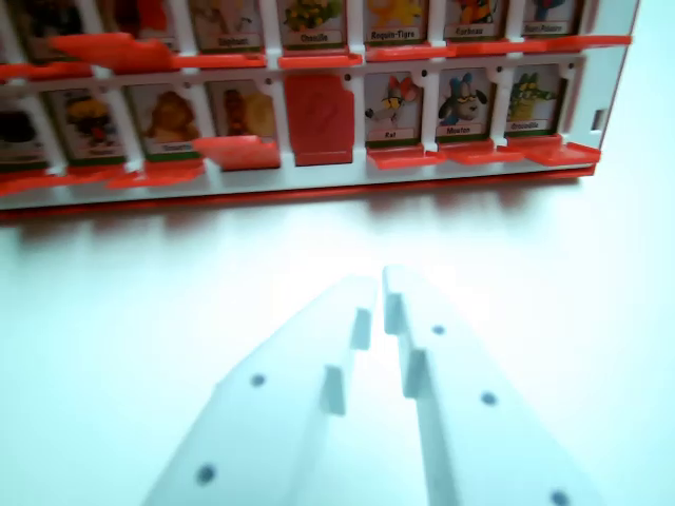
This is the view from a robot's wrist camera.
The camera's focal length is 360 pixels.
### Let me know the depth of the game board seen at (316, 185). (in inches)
6.5 inches

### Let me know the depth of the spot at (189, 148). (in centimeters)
15.8 centimeters

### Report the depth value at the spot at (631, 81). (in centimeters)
20.6 centimeters

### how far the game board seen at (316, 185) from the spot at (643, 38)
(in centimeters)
22.4 centimeters

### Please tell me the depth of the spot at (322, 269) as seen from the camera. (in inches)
6.4 inches

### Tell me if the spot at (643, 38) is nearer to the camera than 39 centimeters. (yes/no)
yes

